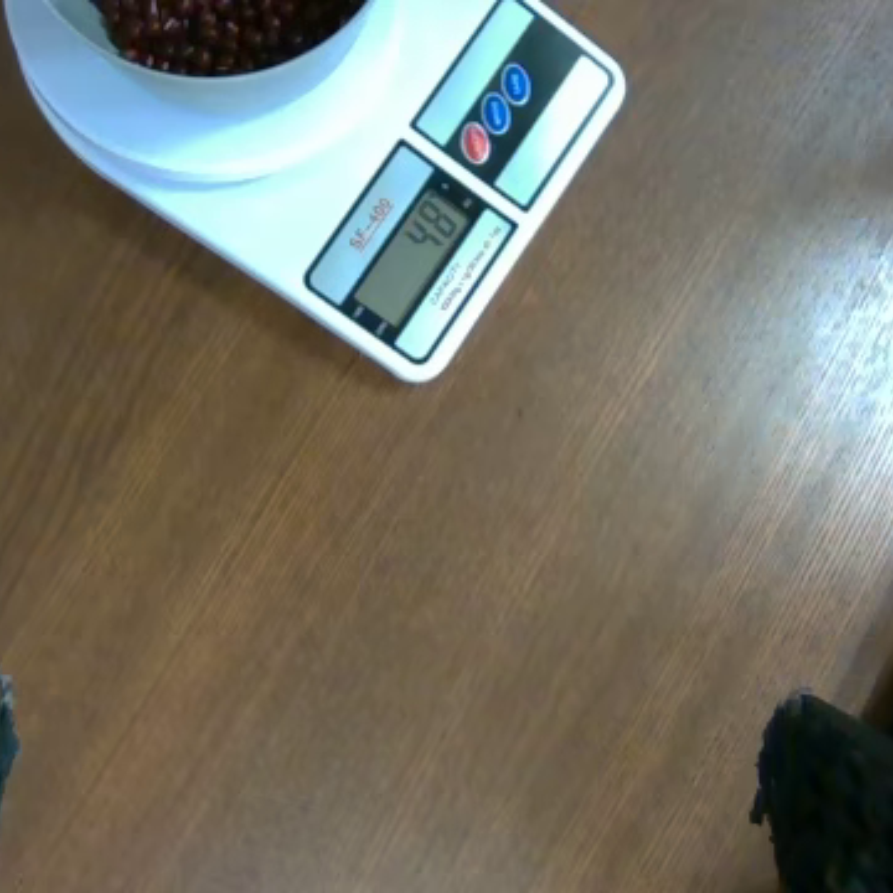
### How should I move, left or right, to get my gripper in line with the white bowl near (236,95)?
The answer is left.

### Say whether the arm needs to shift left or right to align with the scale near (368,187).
Left, no doubt.

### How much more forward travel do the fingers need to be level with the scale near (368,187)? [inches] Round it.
The scale near (368,187): 10 inches.

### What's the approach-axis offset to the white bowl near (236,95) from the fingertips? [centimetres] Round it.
20 centimetres forward.

